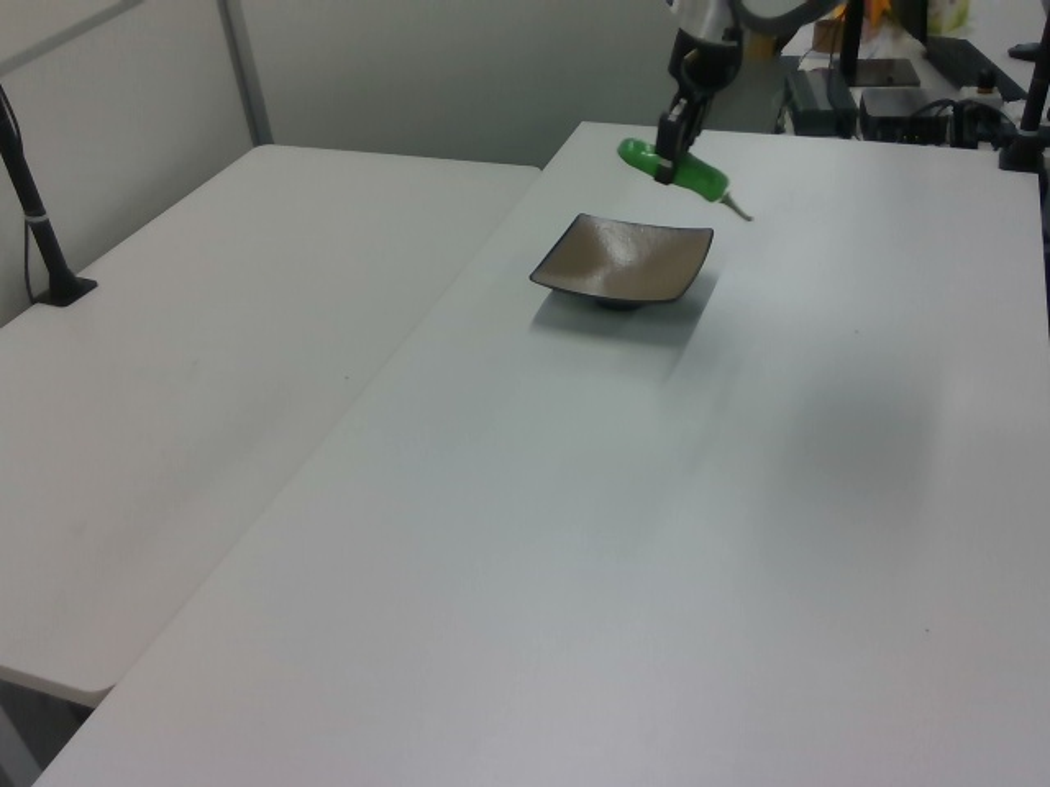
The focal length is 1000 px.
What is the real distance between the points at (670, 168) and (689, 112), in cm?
7.7
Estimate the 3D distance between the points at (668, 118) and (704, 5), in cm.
12.5
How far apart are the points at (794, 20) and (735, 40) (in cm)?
13.4
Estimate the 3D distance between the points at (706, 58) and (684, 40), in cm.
3.4
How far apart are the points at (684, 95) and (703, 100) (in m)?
0.049
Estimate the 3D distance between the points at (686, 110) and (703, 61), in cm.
5.8
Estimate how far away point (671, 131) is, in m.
1.145
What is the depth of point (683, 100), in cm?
114.5
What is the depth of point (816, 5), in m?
0.938
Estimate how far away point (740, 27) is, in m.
1.082
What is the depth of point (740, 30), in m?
1.085
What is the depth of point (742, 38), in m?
1.094
